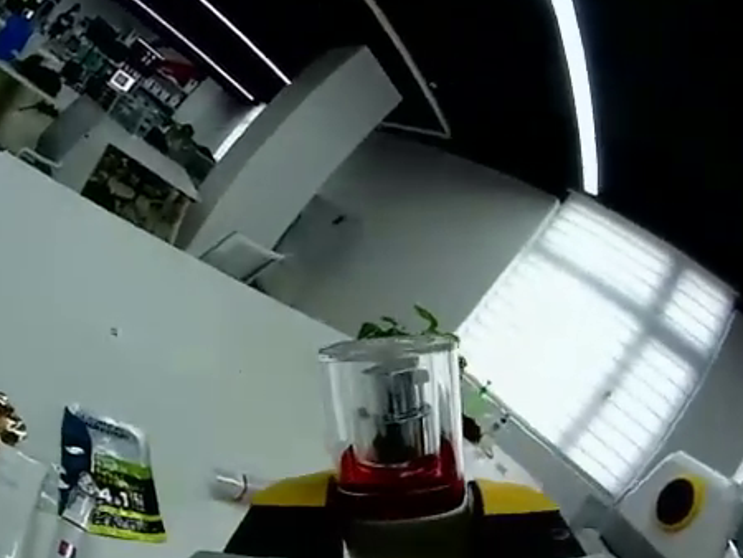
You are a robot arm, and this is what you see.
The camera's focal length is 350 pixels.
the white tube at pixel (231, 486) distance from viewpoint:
355 mm.
